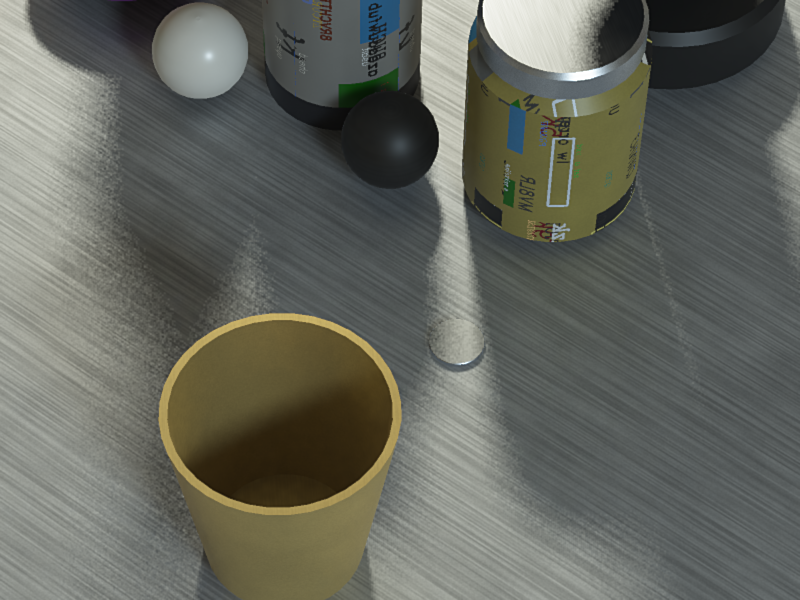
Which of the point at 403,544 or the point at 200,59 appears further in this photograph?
the point at 200,59

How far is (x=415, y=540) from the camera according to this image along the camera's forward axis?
1.065m

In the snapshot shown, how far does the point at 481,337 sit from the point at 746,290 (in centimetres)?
10.9

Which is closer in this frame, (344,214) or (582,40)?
(582,40)

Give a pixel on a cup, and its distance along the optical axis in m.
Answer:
[281,448], 1.066 m

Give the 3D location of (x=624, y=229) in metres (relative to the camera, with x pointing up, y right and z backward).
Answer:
(0.029, 0.091, -1.152)

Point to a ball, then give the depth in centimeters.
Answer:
(390, 139), 113.2 centimeters

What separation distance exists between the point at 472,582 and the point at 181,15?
10.77 inches

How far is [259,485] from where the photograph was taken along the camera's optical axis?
1.073 m

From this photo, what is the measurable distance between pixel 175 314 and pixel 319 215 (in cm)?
7.5

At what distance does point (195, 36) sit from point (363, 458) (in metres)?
0.215

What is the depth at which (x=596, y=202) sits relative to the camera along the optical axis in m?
1.126

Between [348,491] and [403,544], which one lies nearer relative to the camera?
[348,491]

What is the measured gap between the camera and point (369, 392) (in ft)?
3.344

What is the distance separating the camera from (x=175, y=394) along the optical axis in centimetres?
100.4

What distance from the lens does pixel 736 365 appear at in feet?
3.654

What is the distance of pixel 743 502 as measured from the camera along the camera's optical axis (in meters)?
1.077

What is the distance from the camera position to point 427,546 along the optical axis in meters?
1.063

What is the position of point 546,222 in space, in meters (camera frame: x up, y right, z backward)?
(0.031, 0.058, -1.130)
